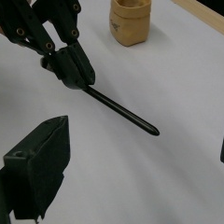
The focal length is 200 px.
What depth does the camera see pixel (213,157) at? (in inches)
9.8in

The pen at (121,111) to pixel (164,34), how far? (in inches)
12.3in

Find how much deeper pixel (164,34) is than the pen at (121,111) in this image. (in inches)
9.7in

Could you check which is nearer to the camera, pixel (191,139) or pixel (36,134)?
Pixel (36,134)

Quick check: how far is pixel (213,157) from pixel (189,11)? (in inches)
16.8in

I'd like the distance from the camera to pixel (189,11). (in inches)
20.4in

